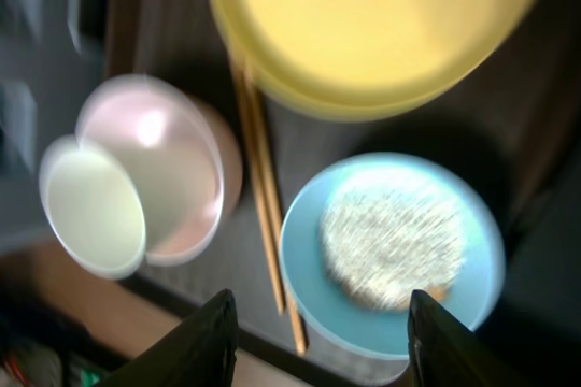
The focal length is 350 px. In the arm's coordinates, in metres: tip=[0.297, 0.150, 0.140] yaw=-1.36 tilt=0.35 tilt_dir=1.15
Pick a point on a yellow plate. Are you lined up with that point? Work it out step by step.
Yellow plate: at (354, 59)
Going straight down, the gripper lands at: (381, 200)
Error right in the image ≈ -0.021 m
Error up in the image ≈ 0.087 m
Image right, in the arm's axes = (cos(yaw), sin(yaw)) = (cos(-1.36), sin(-1.36)) = (0.209, -0.978)
Image up, in the arm's axes = (-sin(yaw), cos(yaw)) = (0.978, 0.209)
Move = error right * image right + error up * image up = -0.021 * (0.209, -0.978) + 0.087 * (0.978, 0.209) = (0.081, 0.039) m
Target = tip + move = (0.297, 0.150) + (0.081, 0.039) = (0.378, 0.189) m
Length of the move = sqrt(0.081^2 + 0.039^2) = 0.090 m
Lined up (within 0.02 m)? 0.090 >= 0.02, so no
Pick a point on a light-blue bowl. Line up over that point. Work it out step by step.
Light-blue bowl: at (366, 331)
Going straight down, the gripper lands at: (381, 200)
Error right in the image ≈ -0.005 m
Error up in the image ≈ -0.088 m
Image right, in the arm's axes = (cos(yaw), sin(yaw)) = (cos(-1.36), sin(-1.36)) = (0.209, -0.978)
Image up, in the arm's axes = (-sin(yaw), cos(yaw)) = (0.978, 0.209)
Move = error right * image right + error up * image up = -0.005 * (0.209, -0.978) + (-0.088) * (0.978, 0.209) = (-0.087, -0.014) m
Target = tip + move = (0.297, 0.150) + (-0.087, -0.014) = (0.210, 0.136) m
Length of the move = sqrt((-0.087)^2 + (-0.014)^2) = 0.088 m
Lined up before the move (within 0.02 m)? 0.088 >= 0.02, so no
